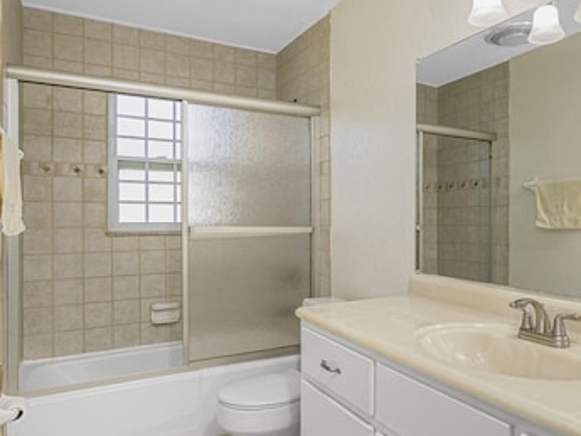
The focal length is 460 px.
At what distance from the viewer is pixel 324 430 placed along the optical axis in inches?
61.9

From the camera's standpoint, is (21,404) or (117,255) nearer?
(21,404)

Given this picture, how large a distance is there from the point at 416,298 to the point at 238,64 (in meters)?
2.33

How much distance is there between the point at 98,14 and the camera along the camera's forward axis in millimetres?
3047

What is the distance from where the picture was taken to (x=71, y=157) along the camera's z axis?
3.08m

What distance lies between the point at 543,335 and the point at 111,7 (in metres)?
2.90

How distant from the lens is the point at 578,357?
3.37ft

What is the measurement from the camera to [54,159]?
3047mm

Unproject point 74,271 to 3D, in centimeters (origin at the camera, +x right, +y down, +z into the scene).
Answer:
(-126, 32, 308)

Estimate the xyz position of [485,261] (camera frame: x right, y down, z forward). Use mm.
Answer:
(741, 165, 1638)

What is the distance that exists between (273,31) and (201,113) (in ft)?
2.86

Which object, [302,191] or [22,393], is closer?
[22,393]

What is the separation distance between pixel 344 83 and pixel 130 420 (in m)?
2.07

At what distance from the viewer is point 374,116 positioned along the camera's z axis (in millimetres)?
2286

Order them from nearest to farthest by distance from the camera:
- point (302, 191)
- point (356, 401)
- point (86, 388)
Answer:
point (356, 401) → point (86, 388) → point (302, 191)

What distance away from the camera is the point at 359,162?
243 cm

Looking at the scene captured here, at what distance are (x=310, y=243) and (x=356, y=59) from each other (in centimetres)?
113

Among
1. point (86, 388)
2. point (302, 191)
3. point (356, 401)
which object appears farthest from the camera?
point (302, 191)

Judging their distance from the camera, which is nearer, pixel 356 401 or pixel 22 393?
pixel 356 401

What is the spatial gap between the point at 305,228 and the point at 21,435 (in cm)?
167

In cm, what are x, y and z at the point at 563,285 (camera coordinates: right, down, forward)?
(86, 21, 132)

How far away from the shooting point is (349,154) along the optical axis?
2.53m

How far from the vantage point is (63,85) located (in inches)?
98.2
